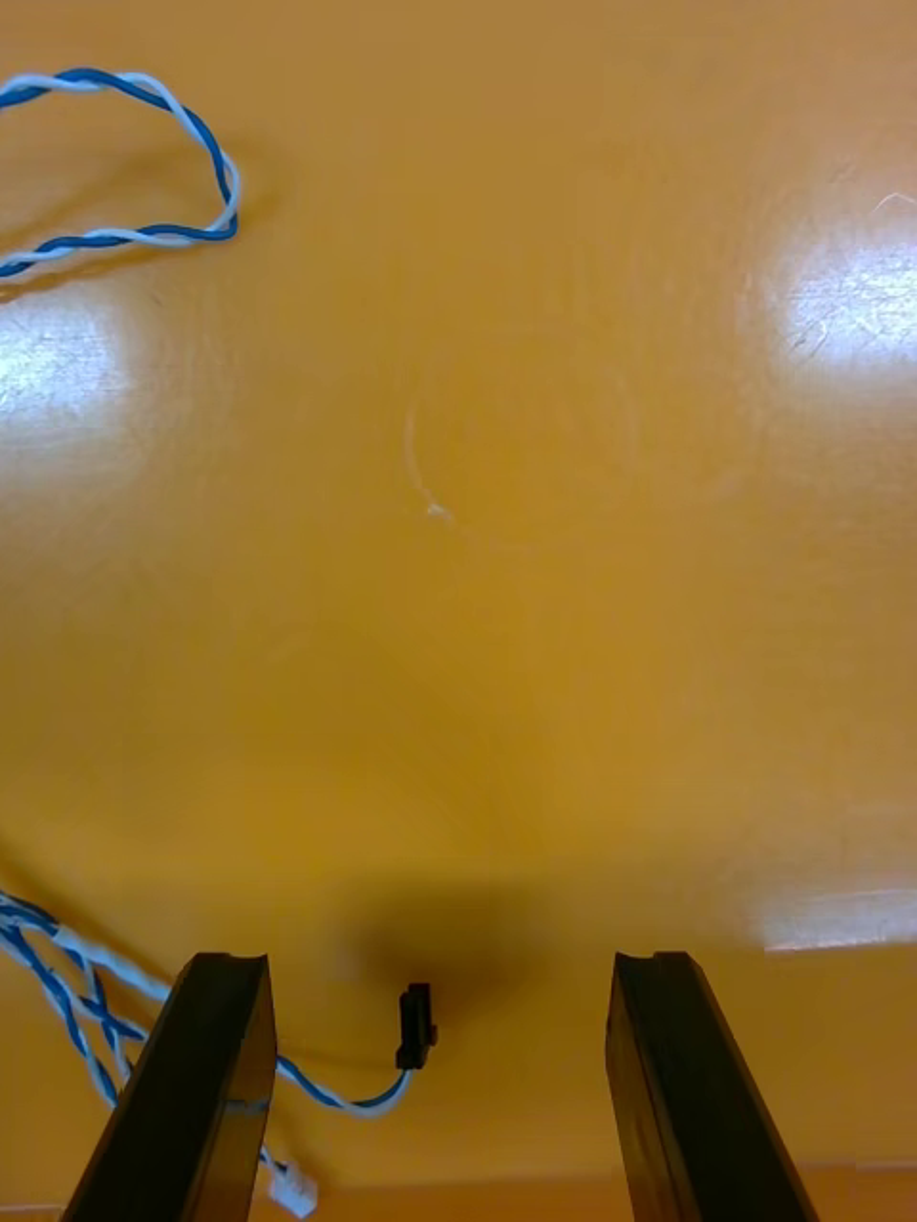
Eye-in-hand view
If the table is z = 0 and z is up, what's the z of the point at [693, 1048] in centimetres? 4.2 cm.
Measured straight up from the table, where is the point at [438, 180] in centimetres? 0.0 cm.
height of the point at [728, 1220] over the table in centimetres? 6.0 cm.
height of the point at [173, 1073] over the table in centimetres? 4.4 cm.
